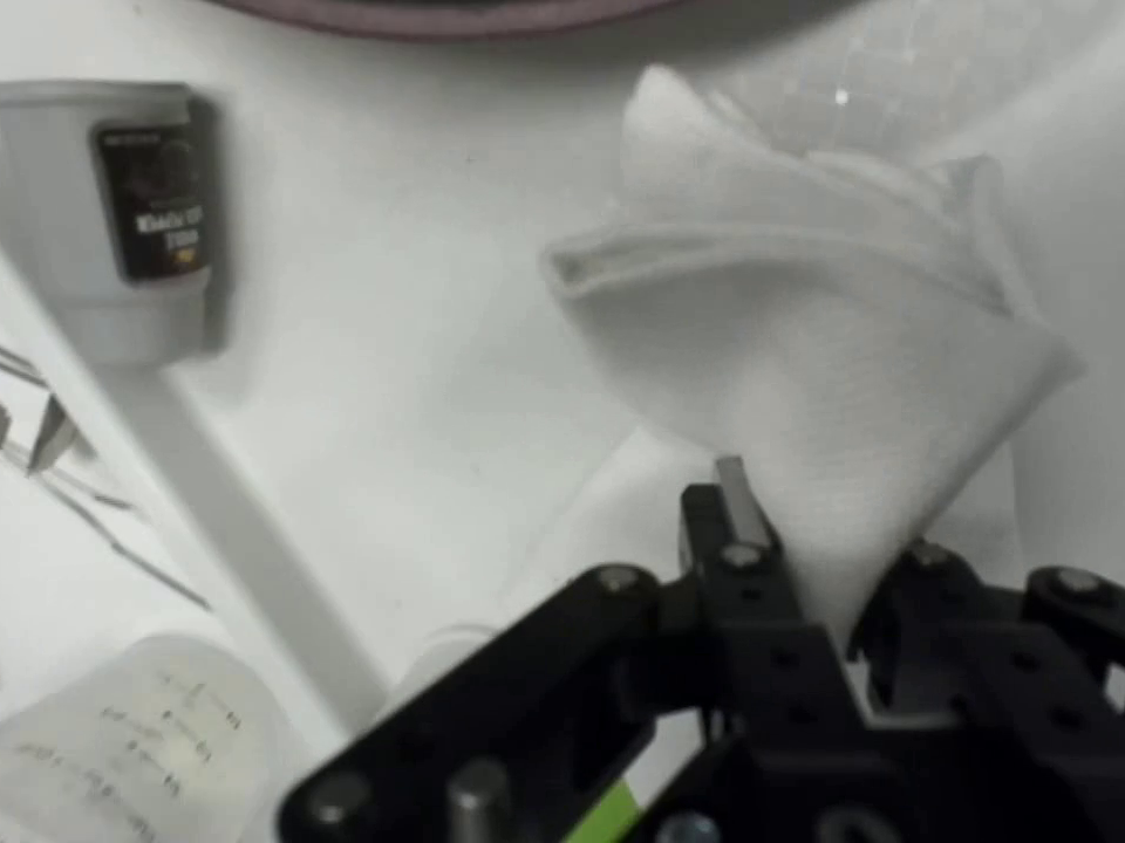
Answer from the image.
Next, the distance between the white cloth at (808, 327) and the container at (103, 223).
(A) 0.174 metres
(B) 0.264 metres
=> A
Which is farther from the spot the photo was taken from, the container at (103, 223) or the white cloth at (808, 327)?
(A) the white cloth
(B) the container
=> B
